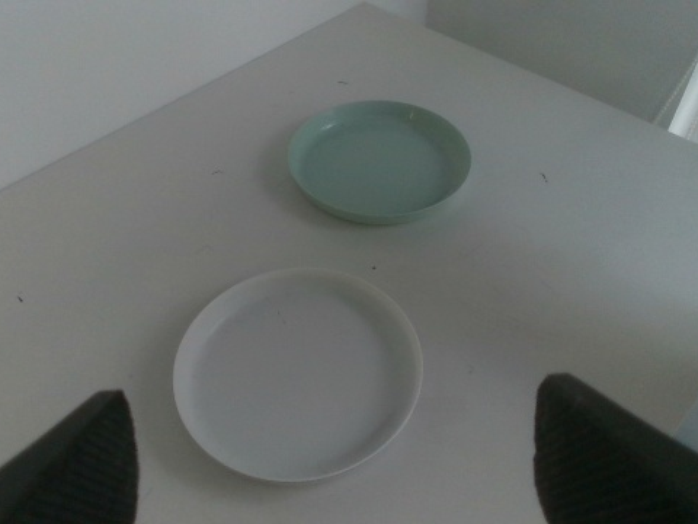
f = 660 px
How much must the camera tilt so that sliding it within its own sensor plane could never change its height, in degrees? 44
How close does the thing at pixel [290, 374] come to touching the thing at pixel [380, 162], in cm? 7.4
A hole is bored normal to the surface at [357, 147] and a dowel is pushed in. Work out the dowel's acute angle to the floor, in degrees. 89
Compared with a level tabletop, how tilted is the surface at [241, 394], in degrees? 1
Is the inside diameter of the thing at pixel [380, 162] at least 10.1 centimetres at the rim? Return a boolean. True
